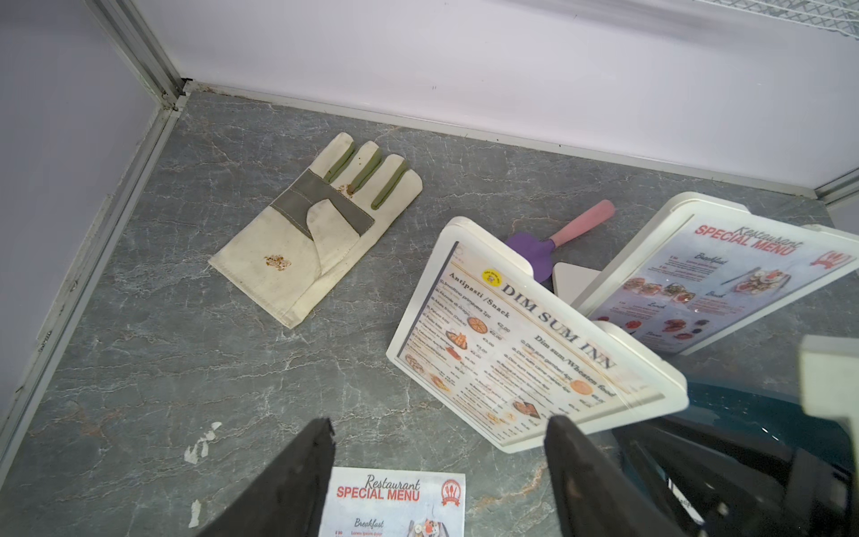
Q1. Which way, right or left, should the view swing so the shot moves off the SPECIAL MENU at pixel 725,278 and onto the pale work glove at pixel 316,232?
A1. Left

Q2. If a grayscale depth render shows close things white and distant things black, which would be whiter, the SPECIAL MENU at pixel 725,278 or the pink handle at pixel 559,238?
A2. The SPECIAL MENU

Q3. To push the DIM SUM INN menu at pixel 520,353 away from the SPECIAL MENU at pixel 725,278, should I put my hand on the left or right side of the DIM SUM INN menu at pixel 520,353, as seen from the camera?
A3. Right

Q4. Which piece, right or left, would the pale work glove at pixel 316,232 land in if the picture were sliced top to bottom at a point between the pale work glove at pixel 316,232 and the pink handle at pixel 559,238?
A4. Left

